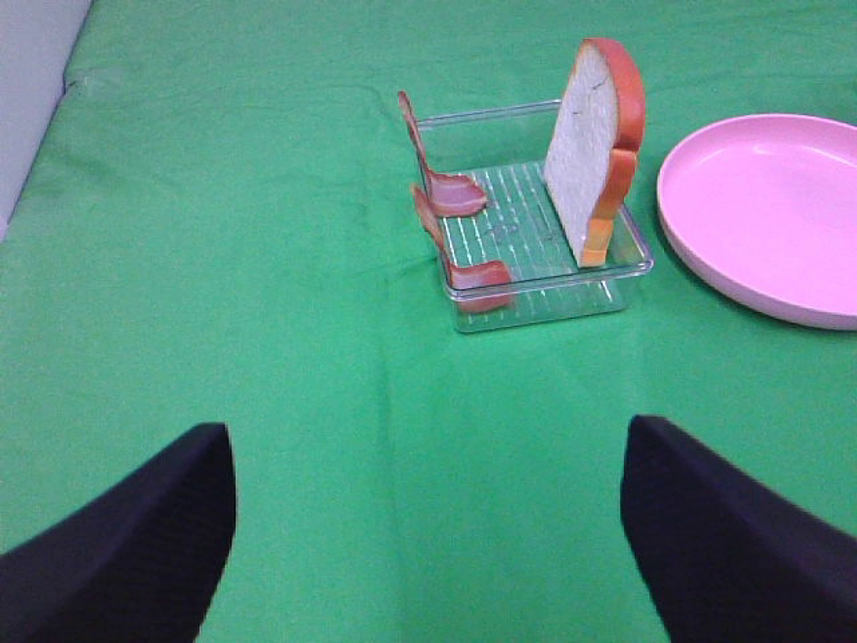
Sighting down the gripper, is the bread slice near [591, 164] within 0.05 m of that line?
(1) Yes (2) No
(2) No
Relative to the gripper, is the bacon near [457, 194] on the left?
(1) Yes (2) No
(2) No
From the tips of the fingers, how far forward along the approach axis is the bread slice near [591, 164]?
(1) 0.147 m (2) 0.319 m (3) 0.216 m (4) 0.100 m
(2) 0.319 m
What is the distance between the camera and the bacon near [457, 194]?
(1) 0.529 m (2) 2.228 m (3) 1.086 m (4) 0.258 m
(1) 0.529 m
